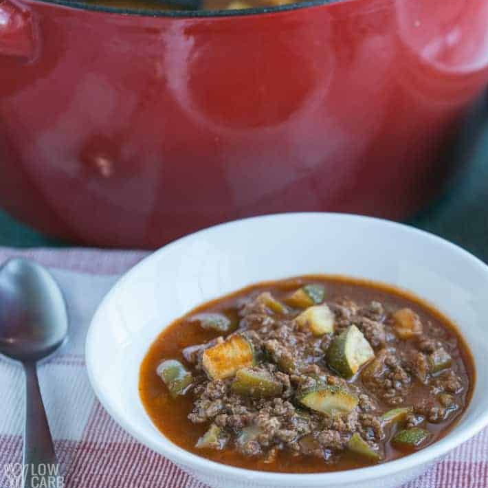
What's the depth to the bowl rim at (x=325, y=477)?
53.0 centimeters
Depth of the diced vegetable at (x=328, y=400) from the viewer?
57.1 centimeters
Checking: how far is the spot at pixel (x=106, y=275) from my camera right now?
72.2 centimeters
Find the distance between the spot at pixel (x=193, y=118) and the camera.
66.4 centimeters
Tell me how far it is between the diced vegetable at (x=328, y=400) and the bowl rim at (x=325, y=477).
4.7 centimeters
